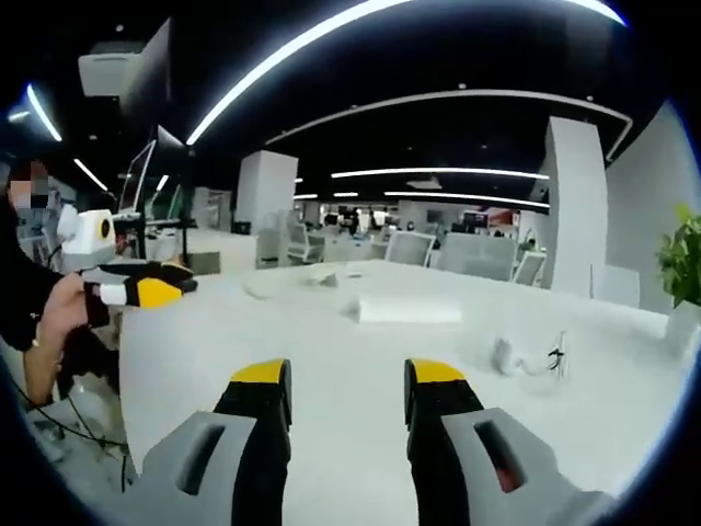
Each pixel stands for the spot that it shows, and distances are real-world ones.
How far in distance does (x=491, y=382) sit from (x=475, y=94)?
119.64 inches

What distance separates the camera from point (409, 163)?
4.472m

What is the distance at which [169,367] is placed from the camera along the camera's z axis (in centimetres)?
18.3

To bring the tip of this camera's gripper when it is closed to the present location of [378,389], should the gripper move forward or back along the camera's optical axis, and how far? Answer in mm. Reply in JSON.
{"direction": "forward", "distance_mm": 90}

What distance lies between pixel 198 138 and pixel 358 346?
16.572 ft

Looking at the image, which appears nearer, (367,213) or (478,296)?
(478,296)

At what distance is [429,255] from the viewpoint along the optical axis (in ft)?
6.567

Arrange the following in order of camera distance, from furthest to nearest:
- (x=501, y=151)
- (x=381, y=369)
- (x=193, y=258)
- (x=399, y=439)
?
(x=501, y=151), (x=193, y=258), (x=381, y=369), (x=399, y=439)

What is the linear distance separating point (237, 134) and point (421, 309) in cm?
482.8

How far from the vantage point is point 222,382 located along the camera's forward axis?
0.190 metres

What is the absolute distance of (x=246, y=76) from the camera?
1752 millimetres

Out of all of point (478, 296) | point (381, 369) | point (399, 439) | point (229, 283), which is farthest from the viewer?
point (478, 296)

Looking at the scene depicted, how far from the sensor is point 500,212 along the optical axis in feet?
13.040

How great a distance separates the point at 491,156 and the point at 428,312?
422.6 centimetres

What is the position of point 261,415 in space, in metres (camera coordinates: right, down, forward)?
(-0.028, 0.050, 0.059)

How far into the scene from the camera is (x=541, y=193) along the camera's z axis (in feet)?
10.903

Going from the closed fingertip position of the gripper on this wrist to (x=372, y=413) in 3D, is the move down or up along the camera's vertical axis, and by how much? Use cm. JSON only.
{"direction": "down", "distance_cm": 8.4}

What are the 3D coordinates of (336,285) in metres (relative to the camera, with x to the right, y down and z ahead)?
(-0.033, 0.064, 0.621)

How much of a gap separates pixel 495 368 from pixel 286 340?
0.296m

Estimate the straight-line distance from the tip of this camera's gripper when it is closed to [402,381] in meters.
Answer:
0.139

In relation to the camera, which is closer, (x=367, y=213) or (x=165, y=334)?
(x=165, y=334)

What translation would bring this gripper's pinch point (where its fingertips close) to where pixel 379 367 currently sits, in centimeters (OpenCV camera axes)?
(2.6, 7.4, 13.3)

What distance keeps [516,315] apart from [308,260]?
310.3cm

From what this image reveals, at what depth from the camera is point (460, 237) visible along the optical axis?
121.9 cm

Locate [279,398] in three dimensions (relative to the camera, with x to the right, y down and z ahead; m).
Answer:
(-0.026, 0.051, 0.073)

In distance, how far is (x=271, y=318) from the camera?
38.0 cm

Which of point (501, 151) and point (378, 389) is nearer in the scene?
point (378, 389)
